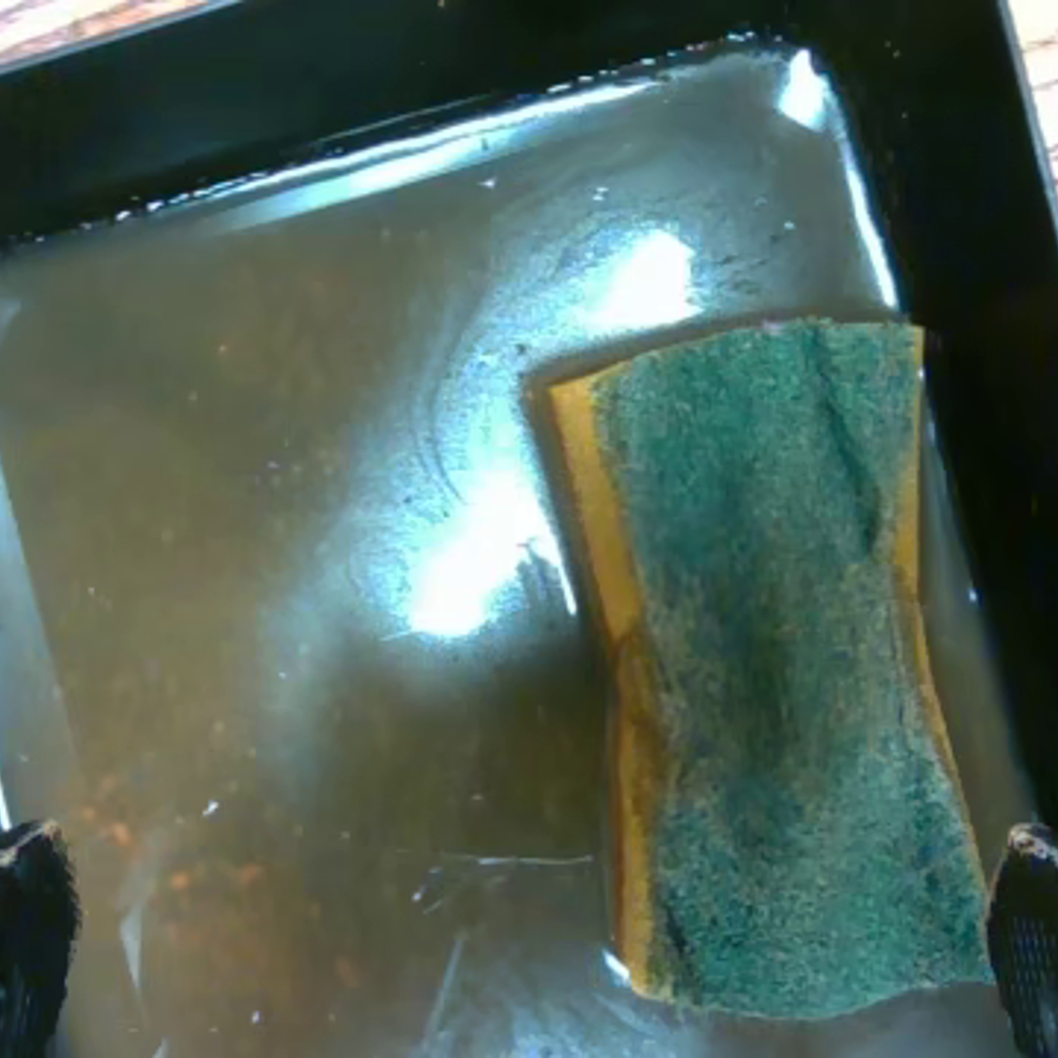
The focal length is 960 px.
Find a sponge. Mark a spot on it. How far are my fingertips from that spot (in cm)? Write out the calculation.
Where the fingertips would meet: pixel (527, 876), depth: about 9.5 cm
Sponge: pixel (803, 897), depth: about 12.9 cm
Ahead = object depth - fingertip depth = 12.9 - 9.5 = 3.4 cm
Right of the fingertips: about 3.8 cm
Down from the fingertips: about 1.6 cm
Distance = sqrt(ahead^2 + right^2 + down^2) = sqrt(3.4^2 + 3.8^2 + 1.6^2) = 5.3 cm
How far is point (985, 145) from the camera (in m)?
0.125
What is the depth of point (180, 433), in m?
0.165
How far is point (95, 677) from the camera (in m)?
0.166
